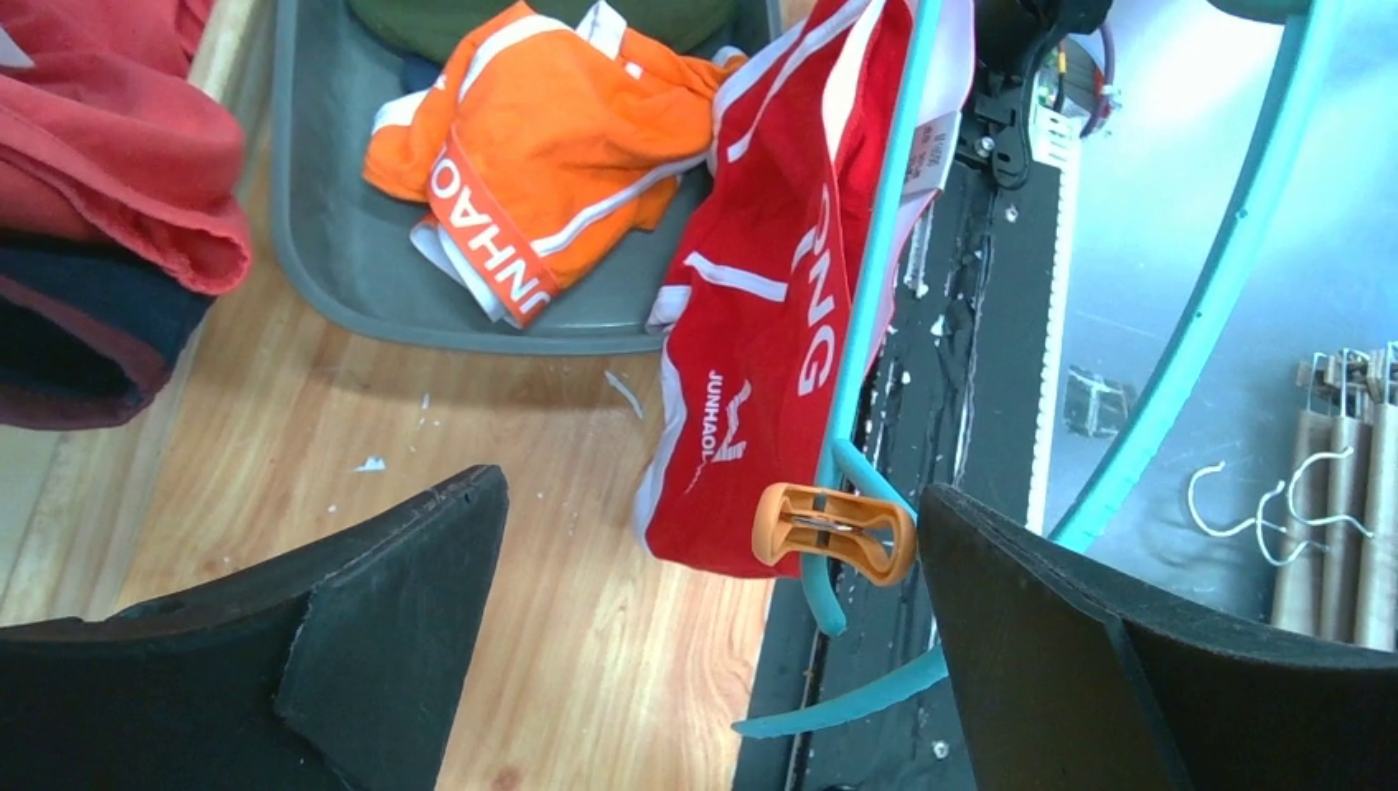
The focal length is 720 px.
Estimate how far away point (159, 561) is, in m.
0.336
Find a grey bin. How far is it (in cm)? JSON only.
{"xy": [361, 276], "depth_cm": 37.9}
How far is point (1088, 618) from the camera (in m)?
0.080
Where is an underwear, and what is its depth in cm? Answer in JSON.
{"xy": [551, 139], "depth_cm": 34.8}
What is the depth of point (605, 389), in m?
0.406
